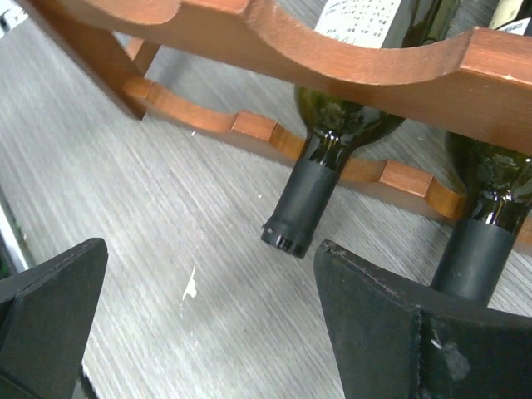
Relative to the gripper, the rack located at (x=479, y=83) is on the right.
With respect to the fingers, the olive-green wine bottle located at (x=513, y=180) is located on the right.
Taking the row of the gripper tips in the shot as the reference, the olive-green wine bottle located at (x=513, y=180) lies above it.
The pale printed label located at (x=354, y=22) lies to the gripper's right.
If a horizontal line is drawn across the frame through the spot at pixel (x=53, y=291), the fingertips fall above it.
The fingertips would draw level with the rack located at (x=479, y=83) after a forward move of 1.3 cm.
